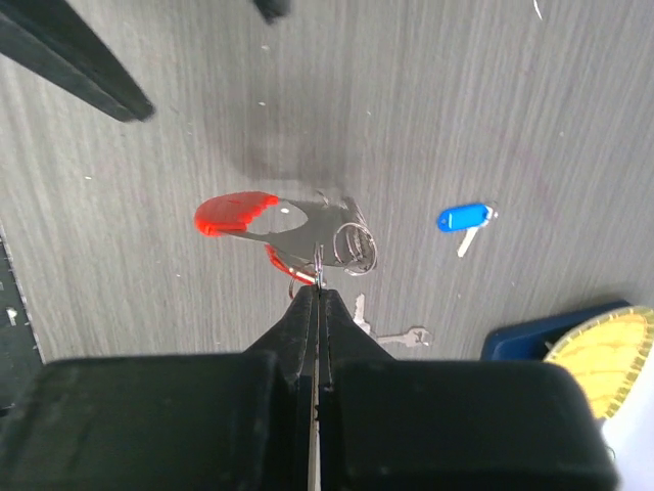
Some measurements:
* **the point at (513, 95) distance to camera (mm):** 319
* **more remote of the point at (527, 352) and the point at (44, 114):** point at (527, 352)
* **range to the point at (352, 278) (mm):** 357
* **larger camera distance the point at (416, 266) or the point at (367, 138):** point at (416, 266)
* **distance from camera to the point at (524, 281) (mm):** 422
